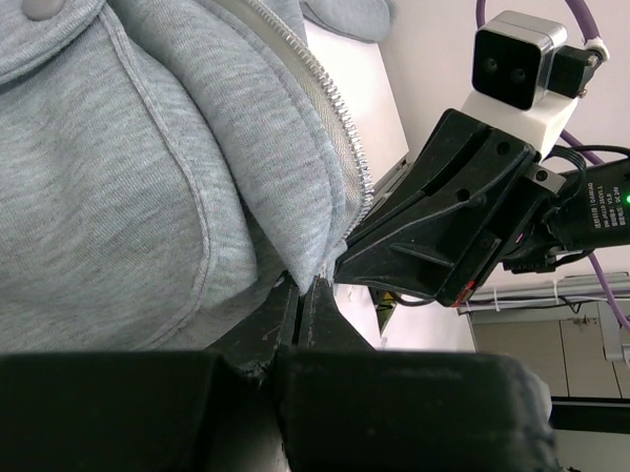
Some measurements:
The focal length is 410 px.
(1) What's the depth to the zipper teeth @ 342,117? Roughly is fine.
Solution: 135 mm
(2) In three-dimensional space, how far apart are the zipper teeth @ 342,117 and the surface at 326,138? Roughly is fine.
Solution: 11 mm
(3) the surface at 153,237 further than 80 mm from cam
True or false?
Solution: true
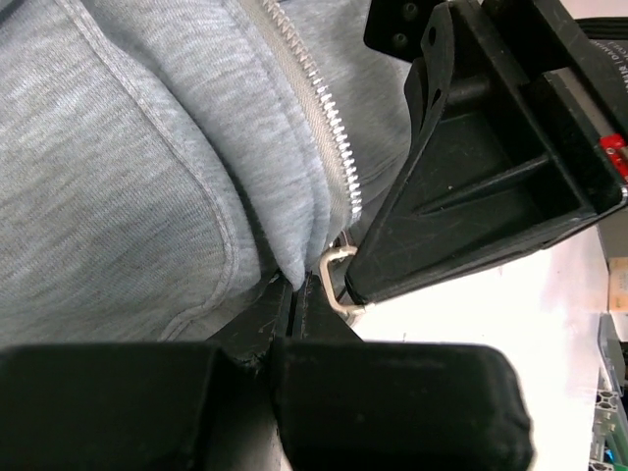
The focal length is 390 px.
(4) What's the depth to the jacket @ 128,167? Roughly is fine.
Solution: 122 mm
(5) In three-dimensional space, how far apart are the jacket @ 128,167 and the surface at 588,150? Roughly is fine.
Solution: 144 mm
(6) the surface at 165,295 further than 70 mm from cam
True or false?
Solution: true
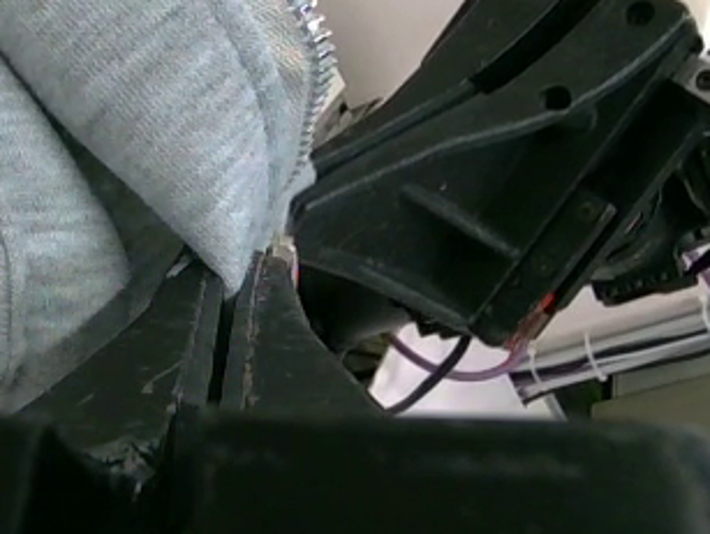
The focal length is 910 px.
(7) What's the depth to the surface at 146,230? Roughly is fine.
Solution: 130 mm
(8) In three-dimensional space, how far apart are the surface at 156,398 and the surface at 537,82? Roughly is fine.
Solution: 169 mm
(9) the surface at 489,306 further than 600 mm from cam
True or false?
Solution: false
